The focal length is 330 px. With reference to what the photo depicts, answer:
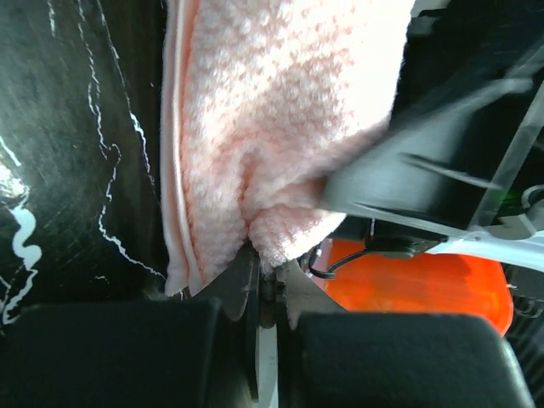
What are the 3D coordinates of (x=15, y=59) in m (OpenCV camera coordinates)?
(-0.049, -0.028, 0.063)

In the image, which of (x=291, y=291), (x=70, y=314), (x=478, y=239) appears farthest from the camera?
(x=478, y=239)

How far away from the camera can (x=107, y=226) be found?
0.300 ft

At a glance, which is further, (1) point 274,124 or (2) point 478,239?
(2) point 478,239

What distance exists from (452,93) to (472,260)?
2.579ft

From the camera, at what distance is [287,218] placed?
0.118 m

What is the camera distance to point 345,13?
0.096 meters

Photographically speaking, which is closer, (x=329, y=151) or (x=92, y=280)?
(x=92, y=280)

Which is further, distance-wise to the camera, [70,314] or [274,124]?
[274,124]

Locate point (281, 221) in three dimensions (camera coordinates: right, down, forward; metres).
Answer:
(0.003, 0.005, 0.117)

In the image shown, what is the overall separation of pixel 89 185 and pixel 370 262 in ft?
2.618

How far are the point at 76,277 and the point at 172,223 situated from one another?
0.128ft

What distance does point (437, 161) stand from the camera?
12.9cm

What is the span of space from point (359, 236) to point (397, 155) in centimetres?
31.8

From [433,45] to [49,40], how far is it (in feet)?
0.507

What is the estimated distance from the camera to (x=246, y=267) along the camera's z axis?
102 millimetres

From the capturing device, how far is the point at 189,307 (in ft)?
0.114

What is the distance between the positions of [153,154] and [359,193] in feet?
0.232

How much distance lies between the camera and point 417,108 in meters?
0.119

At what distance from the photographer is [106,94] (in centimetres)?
8.5

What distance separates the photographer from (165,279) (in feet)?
0.408

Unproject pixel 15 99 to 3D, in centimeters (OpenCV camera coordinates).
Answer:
(-5.0, -2.1, 6.3)

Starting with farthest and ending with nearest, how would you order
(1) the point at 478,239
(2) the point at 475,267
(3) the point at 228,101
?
(2) the point at 475,267
(1) the point at 478,239
(3) the point at 228,101
